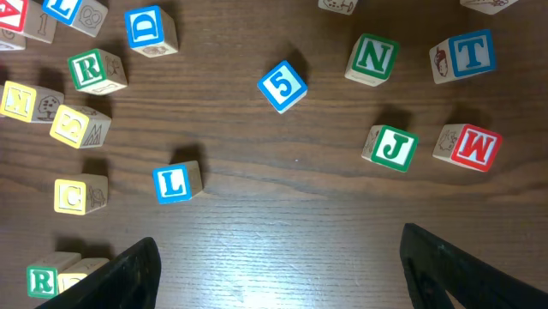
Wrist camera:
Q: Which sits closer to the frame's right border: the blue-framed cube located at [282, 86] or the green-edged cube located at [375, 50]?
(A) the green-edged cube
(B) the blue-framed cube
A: A
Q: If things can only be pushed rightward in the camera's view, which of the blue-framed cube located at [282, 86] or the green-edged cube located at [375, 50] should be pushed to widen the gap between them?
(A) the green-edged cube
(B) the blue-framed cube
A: A
